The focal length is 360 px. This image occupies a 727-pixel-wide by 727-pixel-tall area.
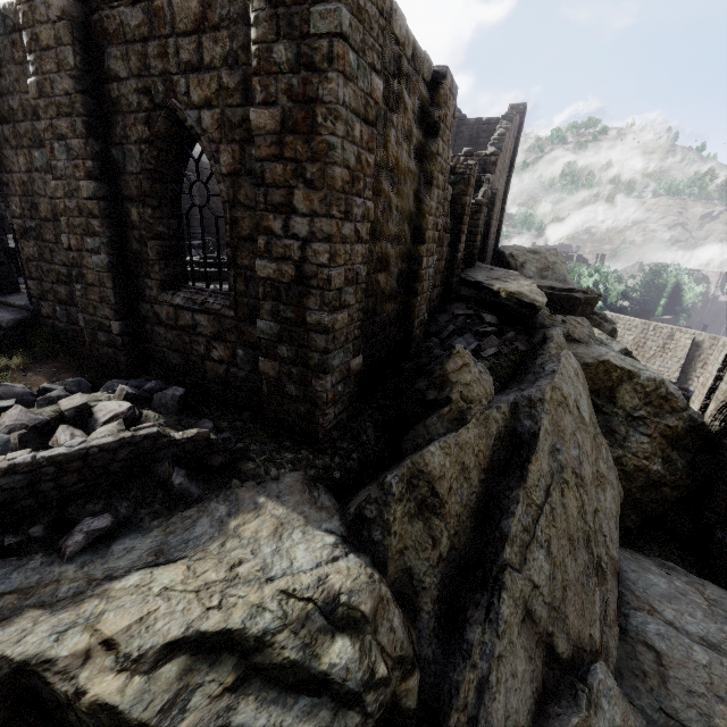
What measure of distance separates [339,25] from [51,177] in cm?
716

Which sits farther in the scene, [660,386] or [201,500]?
[660,386]

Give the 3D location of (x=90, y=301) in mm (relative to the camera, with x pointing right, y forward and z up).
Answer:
(-5851, 7785, 1326)

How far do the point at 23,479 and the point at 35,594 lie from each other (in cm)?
126

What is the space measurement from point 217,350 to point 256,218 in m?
2.69

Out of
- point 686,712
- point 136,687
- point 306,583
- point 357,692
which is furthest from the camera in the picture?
point 686,712

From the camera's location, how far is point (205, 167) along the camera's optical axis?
83.8 ft

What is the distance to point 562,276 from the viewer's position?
2489 centimetres

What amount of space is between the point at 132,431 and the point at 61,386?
3277mm

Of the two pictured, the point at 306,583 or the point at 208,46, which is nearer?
the point at 306,583

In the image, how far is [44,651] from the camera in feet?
10.9

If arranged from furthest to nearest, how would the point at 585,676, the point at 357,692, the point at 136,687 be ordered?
the point at 585,676 → the point at 357,692 → the point at 136,687

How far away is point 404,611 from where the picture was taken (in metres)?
5.10

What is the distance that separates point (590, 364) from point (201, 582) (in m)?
14.6

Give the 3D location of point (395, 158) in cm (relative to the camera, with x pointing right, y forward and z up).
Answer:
(63, 708, 399)

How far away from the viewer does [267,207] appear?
533 cm

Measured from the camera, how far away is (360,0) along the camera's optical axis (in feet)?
14.8

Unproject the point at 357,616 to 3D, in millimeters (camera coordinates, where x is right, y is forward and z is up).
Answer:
(-70, 4082, -2838)

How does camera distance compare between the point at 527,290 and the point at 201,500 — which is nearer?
the point at 201,500

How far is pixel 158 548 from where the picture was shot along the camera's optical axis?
4379 millimetres

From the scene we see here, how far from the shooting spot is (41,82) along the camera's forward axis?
6.47 metres

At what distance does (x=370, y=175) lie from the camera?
5.74 metres

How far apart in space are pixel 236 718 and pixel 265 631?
0.66 meters
